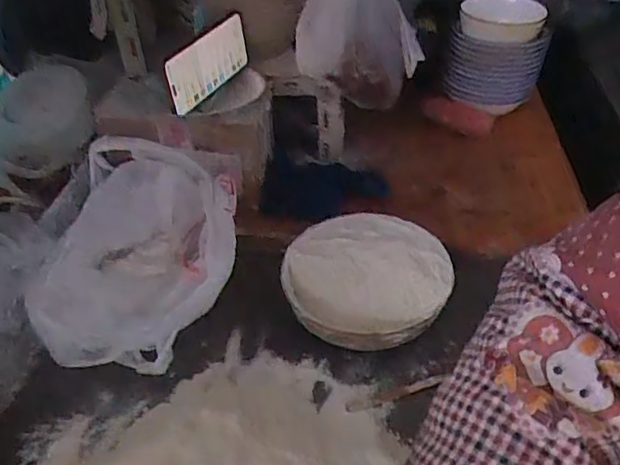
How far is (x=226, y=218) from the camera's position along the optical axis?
65.2cm

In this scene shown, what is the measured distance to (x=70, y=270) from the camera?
2.040ft

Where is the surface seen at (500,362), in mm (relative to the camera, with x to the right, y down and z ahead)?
(97, 66, 295)

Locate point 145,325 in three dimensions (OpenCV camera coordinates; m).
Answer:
(-0.179, 0.101, 0.625)

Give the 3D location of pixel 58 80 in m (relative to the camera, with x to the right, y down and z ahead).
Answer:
(-0.318, -0.193, 0.730)

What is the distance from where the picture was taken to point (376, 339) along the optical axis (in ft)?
1.956

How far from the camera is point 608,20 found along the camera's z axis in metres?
1.257

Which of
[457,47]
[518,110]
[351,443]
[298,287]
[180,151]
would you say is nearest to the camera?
[351,443]

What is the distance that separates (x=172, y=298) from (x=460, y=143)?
1.833 ft

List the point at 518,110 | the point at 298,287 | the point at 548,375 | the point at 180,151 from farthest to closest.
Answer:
the point at 518,110
the point at 180,151
the point at 298,287
the point at 548,375

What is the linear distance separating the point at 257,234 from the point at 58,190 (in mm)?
251

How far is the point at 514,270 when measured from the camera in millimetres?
335

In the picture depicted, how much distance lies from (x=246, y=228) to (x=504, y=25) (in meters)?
0.486

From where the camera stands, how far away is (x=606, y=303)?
278 millimetres

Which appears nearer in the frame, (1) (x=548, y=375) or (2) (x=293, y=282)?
(1) (x=548, y=375)

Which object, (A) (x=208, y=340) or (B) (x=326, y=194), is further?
(B) (x=326, y=194)

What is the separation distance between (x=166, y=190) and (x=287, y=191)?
0.164m

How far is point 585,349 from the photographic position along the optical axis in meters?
0.275

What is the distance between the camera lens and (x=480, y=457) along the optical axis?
27.5cm

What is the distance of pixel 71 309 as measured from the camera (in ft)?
1.997

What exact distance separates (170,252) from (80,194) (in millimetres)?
130

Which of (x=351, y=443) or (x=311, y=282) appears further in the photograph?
(x=311, y=282)

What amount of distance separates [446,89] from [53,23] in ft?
1.826
